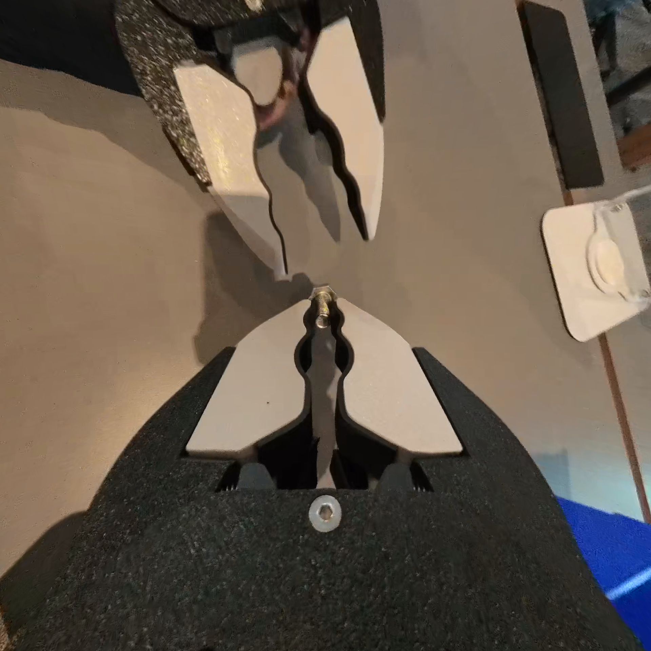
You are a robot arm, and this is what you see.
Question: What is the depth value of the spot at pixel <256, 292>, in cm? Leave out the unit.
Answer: 19.9

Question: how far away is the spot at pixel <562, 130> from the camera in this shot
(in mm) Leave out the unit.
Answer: 366

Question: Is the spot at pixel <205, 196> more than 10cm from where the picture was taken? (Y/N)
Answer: Y

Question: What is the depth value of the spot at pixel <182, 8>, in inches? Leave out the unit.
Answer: 3.8

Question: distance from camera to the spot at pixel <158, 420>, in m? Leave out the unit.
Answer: 0.069

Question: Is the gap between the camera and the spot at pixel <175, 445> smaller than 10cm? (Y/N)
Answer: Y

